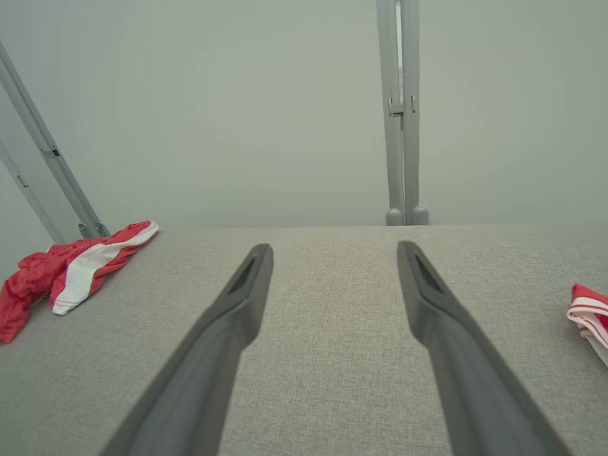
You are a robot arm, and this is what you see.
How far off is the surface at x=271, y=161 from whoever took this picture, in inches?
Roughly 31.6in.

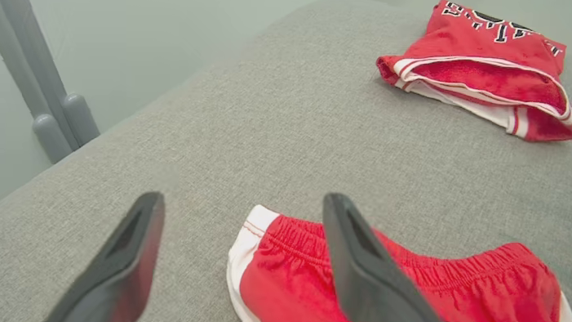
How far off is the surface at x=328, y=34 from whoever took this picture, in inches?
Roughly 21.7in.

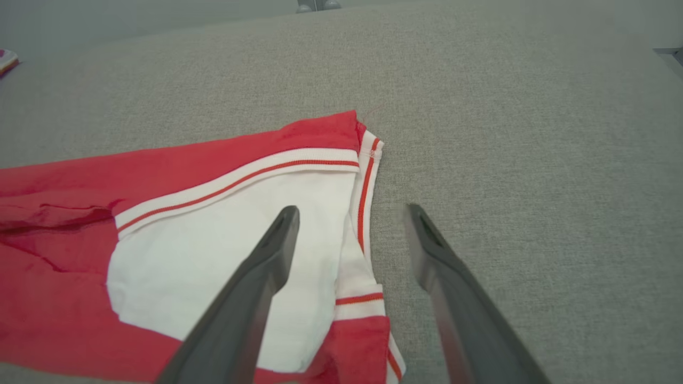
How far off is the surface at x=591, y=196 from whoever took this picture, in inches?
Roughly 6.7in.

